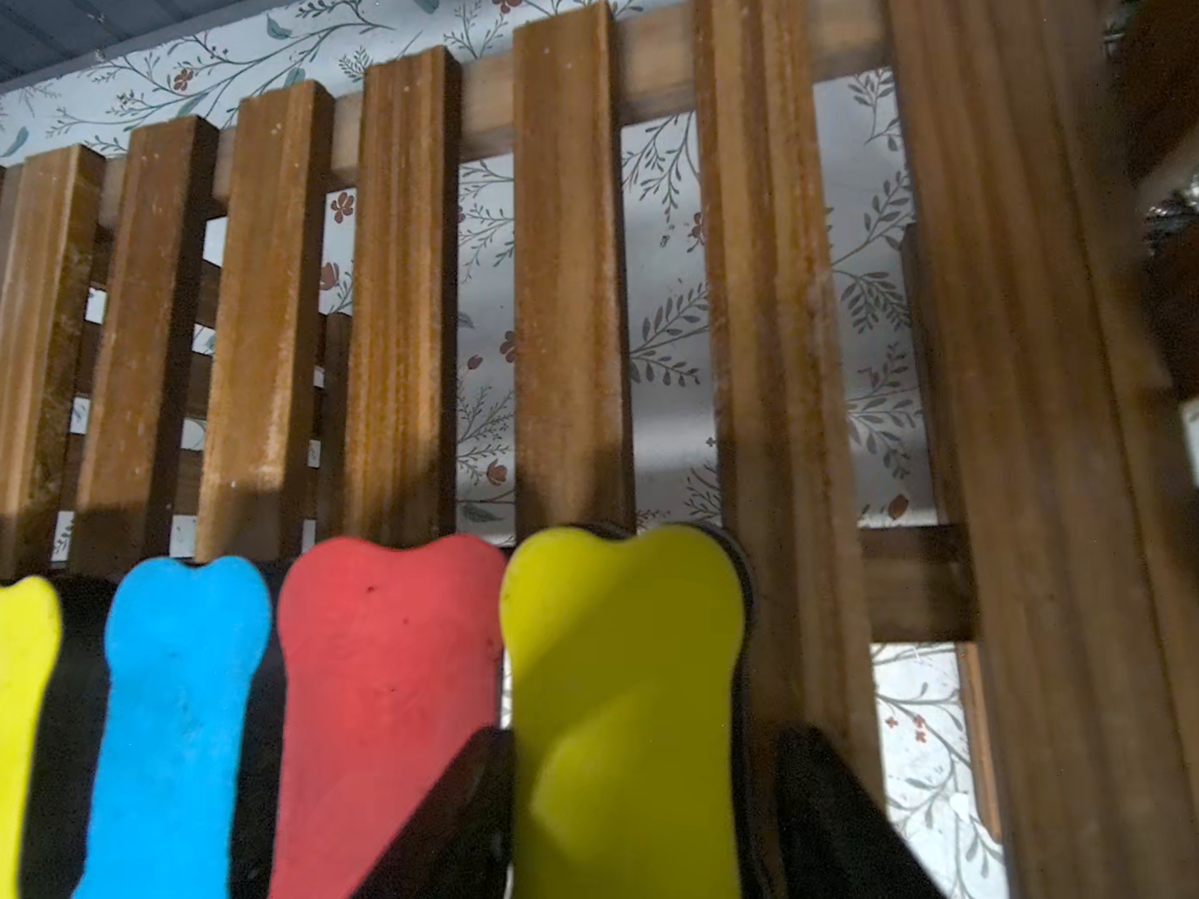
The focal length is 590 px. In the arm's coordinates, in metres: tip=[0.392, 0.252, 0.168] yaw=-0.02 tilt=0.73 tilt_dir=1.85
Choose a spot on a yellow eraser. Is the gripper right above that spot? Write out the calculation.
Yellow eraser: pixel (623, 625)
Where the gripper would land: (657, 758)
Offset right in the picture ≈ -0.003 m
Offset up in the picture ≈ 0.020 m
Picture right, in the arm's axes = (cos(yaw), sin(yaw)) = (cos(-0.02), sin(-0.02)) = (1.000, -0.020)
Picture up, in the arm's axes = (-sin(yaw), cos(yaw)) = (0.020, 1.000)
Move = offset right × picture right + offset up × picture up = -0.003 × (1.000, -0.020) + 0.020 × (0.020, 1.000) = (-0.003, 0.020) m
Goal = tip + move = (0.392, 0.252) + (-0.003, 0.020) = (0.389, 0.272) m
Distance to move = √((-0.003)² + 0.020²) = 0.02022 m
Lined up (within 0.02 m)? 0.02022 ≥ 0.02, so no
